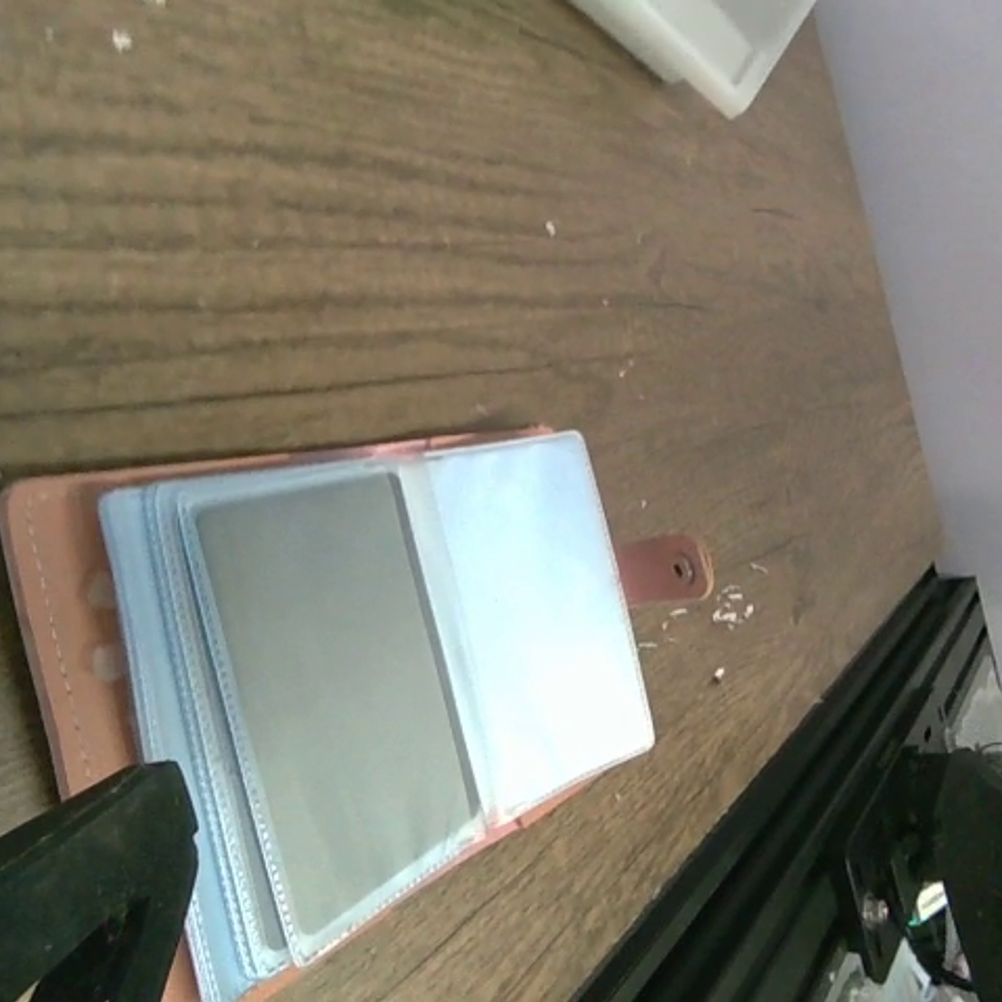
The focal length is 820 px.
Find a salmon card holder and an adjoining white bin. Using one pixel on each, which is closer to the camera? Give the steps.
Salmon card holder: at (373, 643), depth ≈ 18.0 cm
Adjoining white bin: at (722, 47), depth ≈ 33.8 cm
Depths: 18.0 < 33.8
Closer to the camera: salmon card holder
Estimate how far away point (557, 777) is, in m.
0.216
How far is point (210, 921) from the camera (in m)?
0.144
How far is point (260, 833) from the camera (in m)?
0.153
